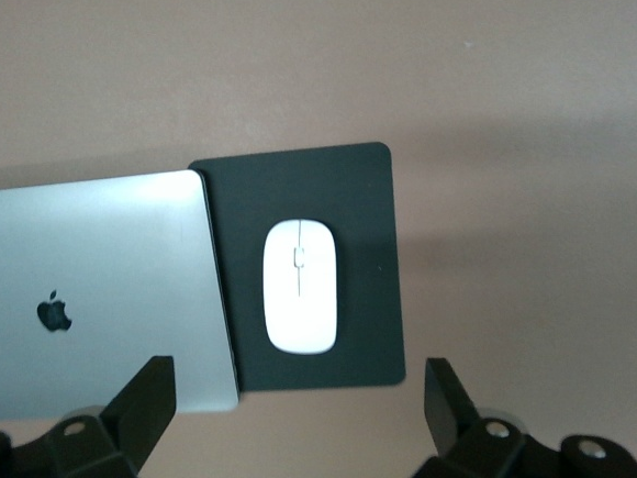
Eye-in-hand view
Held up as a printed transparency and seen from its printed side, which side of the laptop would the white mouse be on, left or right?
A: right B: left
A
Which half of the photo, left or right, would you crop off to get rid of the laptop?
A: left B: right
A
